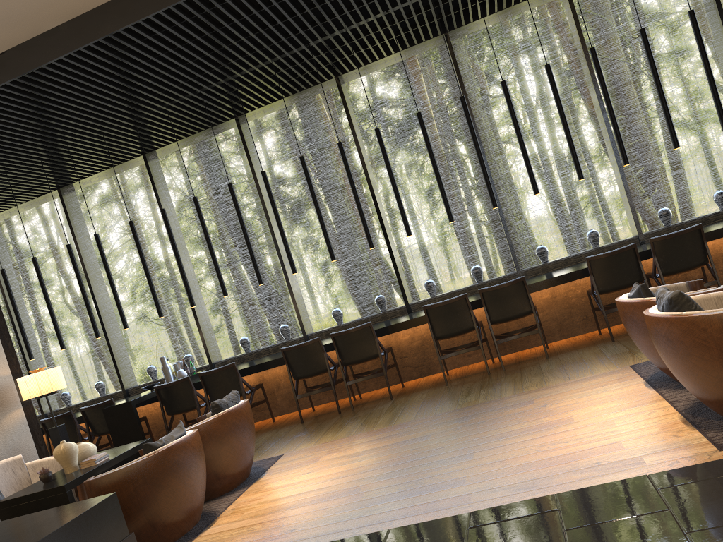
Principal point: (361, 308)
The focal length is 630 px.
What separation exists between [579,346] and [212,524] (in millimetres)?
3880

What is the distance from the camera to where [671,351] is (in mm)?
3092

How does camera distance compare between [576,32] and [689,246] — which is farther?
[576,32]

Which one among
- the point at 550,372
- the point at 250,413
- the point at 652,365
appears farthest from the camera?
the point at 550,372

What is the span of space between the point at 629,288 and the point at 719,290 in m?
3.04

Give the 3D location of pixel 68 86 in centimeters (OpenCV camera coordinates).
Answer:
(-292, -221, 624)

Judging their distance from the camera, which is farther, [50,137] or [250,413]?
[50,137]

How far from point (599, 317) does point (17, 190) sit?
7919 millimetres

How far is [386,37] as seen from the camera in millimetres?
7528

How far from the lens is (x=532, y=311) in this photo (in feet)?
20.0

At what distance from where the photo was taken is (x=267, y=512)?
3.92 metres

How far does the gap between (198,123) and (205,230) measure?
1851 mm

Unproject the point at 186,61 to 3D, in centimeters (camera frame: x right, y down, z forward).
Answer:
(-185, -261, 660)

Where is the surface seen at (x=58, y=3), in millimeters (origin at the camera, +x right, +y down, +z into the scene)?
(-2523, -2531, 5199)

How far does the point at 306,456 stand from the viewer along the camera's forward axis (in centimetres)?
506

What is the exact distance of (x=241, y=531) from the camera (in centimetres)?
372

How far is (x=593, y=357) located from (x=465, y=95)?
159 inches

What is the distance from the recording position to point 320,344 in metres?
6.55

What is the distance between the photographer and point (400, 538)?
9.46ft

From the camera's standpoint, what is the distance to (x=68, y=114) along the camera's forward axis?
6.81m

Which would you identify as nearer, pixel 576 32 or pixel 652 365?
pixel 652 365

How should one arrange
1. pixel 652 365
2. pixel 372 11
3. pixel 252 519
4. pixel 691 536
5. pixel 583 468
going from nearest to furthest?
pixel 691 536 < pixel 583 468 < pixel 252 519 < pixel 652 365 < pixel 372 11

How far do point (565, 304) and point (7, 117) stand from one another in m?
6.18
